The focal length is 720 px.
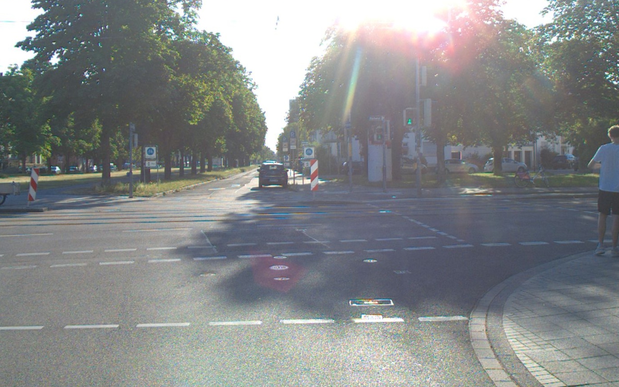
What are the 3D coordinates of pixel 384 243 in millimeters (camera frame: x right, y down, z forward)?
(1330, 846, 12918)

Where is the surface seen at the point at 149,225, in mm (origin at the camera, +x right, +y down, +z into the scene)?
(-3658, 699, 16572)

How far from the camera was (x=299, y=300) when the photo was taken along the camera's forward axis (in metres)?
8.21

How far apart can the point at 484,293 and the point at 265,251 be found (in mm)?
4627

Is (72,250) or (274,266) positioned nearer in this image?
(274,266)

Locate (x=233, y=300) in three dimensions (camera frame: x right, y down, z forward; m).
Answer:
(-0.85, 1.15, 8.21)

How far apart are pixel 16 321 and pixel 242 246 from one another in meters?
5.79

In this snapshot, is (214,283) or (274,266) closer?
(214,283)

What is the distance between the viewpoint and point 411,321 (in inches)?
280

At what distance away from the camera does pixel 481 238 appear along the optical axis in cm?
1334

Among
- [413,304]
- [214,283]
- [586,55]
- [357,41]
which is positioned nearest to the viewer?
[413,304]

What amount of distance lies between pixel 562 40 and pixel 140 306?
37.7m

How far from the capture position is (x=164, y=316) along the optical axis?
7411 millimetres

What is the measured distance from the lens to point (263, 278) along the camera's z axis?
31.5 ft

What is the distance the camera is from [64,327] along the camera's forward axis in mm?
6985

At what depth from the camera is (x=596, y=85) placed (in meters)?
33.5

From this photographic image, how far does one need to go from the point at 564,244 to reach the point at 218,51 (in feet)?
131

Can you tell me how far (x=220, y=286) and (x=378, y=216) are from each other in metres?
9.36

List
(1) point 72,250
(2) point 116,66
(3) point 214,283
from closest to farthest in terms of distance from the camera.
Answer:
(3) point 214,283 < (1) point 72,250 < (2) point 116,66

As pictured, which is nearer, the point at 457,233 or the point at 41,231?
the point at 457,233

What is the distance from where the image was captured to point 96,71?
38.6m

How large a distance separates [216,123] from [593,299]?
7335 centimetres

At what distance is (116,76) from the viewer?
115 ft
